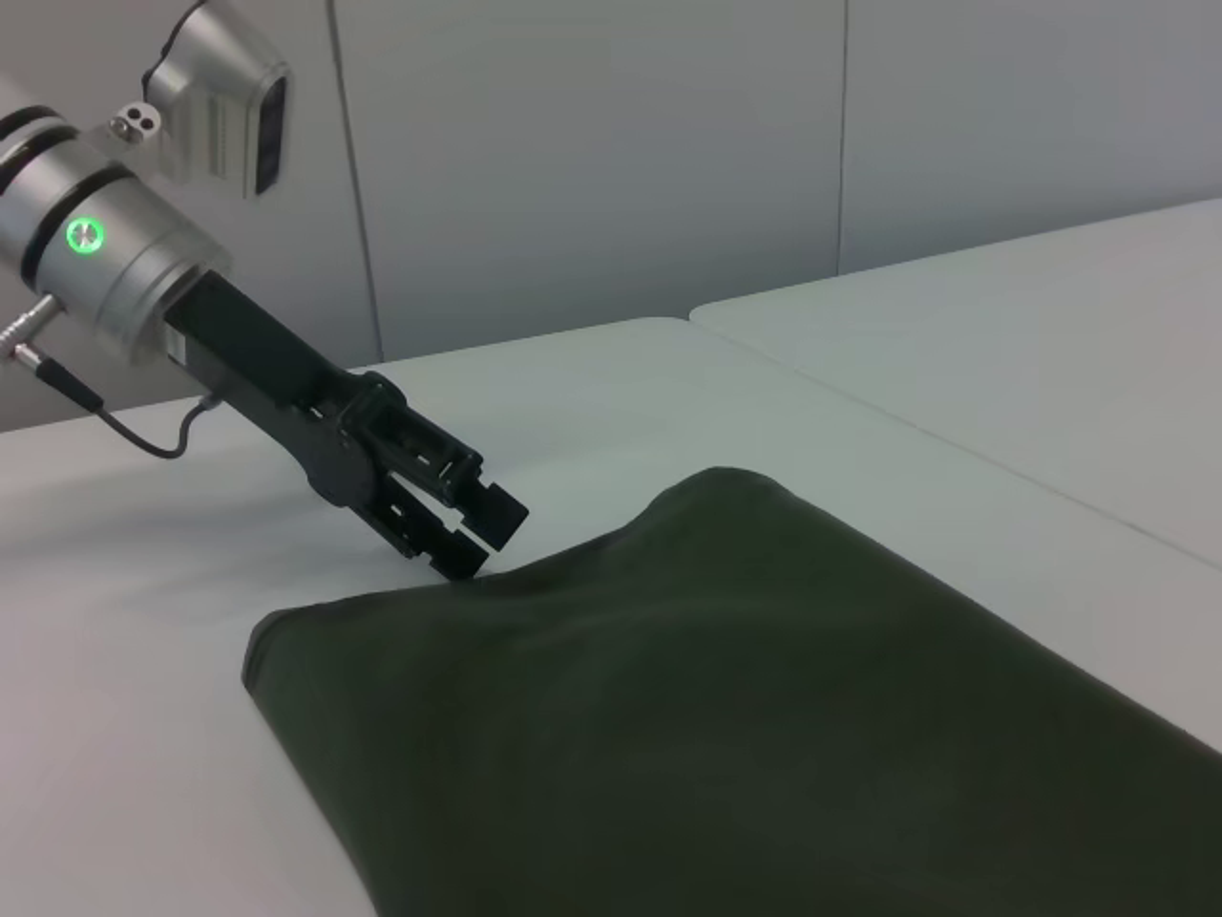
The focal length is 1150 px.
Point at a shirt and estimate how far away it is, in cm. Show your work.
Pixel: (764, 709)
Endpoints: (249, 692), (1117, 692)
Size in pixels = 1117 − 249 = 868 px
True size ≈ 30.6 cm
Distance = focal length × true size / size in pixels = 1150 × 30.6 / 868 = 40.5 cm
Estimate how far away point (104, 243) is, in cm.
47.1
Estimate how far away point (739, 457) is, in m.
0.613
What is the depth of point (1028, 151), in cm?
103.2
